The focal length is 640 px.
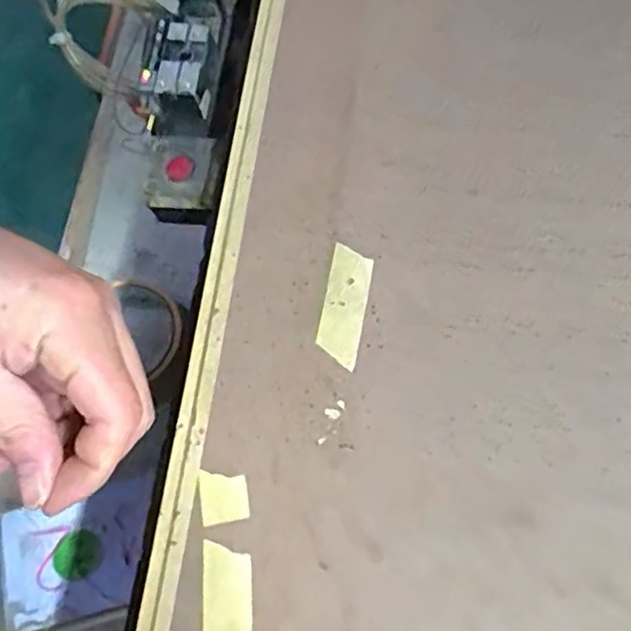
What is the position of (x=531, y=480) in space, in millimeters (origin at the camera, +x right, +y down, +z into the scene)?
(93, 71, 265)

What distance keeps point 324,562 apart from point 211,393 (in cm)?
9.0

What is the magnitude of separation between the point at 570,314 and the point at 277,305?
0.453 ft

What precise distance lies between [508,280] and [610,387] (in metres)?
0.069

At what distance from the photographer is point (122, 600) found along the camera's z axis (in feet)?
1.290

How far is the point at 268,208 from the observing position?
0.328 m

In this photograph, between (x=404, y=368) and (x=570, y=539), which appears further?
(x=404, y=368)

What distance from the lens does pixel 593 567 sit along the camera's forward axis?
24.9 cm

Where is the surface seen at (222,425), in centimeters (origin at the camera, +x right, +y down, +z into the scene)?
(-4.1, 4.9, 29.1)

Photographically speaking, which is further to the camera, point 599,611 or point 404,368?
point 404,368

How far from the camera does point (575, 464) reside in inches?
10.42

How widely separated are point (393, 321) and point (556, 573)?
129 mm

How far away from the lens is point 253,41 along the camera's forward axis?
37.0 cm

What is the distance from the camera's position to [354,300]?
0.994 feet

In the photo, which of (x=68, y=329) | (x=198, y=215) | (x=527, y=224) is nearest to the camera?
(x=68, y=329)

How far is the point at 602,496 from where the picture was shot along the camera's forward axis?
0.849ft

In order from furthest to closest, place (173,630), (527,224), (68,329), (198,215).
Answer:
(198,215)
(527,224)
(173,630)
(68,329)

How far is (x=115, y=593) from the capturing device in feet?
1.295

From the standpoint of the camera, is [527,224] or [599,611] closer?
[599,611]

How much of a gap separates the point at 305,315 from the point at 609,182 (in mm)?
169

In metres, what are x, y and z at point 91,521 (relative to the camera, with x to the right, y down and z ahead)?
(-0.139, 0.129, 0.414)

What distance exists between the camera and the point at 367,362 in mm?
292

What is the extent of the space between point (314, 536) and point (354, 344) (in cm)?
8.6
